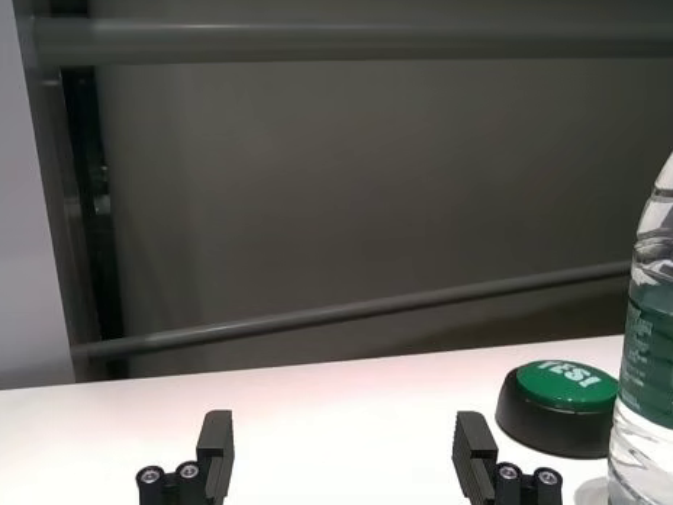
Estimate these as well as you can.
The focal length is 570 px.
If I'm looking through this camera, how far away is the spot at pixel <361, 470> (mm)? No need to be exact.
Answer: 360 millimetres
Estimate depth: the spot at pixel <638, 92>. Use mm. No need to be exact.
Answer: 1092 millimetres
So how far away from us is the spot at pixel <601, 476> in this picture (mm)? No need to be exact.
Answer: 346 millimetres
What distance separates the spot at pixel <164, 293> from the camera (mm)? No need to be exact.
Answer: 920 millimetres
